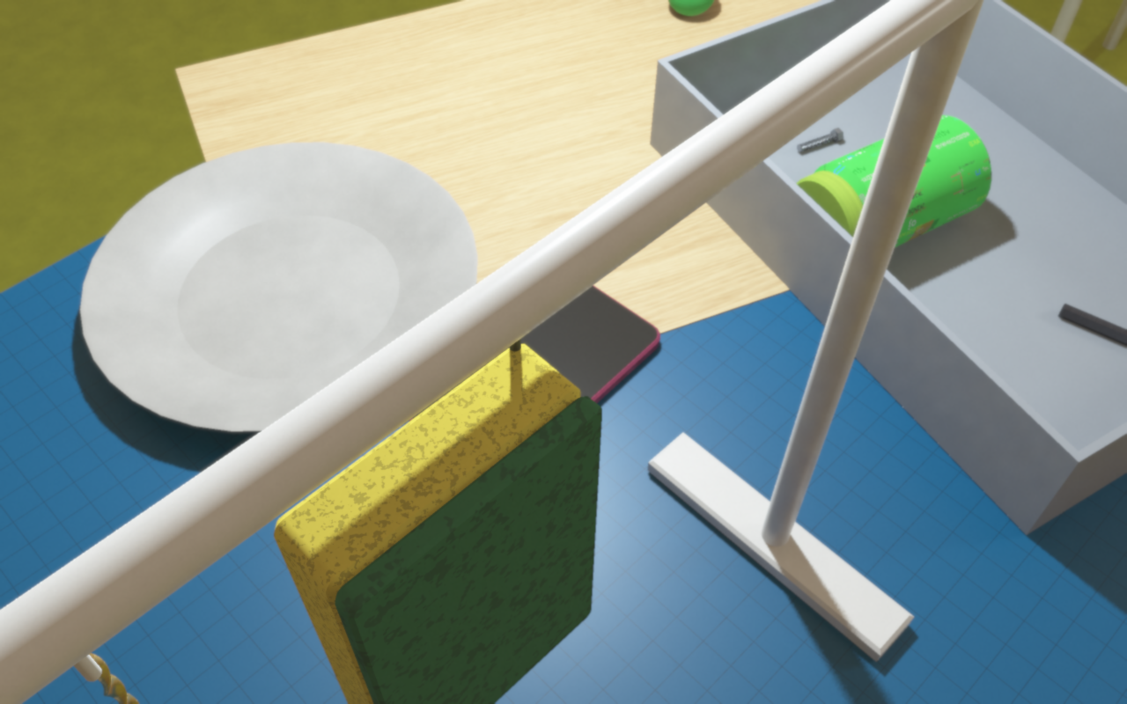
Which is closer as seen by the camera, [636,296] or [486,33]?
[636,296]

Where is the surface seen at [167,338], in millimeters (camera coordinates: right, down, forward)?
(-248, -9, 662)

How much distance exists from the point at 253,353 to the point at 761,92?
0.464 metres

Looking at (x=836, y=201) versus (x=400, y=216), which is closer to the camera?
(x=836, y=201)

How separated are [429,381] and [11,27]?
8.215ft

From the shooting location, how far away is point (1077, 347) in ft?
2.193

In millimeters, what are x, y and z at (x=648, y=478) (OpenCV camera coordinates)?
(49, 73, 610)

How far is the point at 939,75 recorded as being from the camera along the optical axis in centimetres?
32.9

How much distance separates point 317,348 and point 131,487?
5.34 inches

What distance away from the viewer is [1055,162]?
777 mm

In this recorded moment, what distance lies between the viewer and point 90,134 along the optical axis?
2090 mm

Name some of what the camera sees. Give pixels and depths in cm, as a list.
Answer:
- sponge (455, 541): 22.2 cm
- plate (269, 279): 69.8 cm

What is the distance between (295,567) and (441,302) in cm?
45.5

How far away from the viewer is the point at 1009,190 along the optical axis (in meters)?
0.758

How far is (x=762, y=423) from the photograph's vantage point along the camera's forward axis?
635mm

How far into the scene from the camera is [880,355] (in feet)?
2.106

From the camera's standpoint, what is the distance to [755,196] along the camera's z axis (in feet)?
2.270

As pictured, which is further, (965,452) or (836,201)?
(836,201)
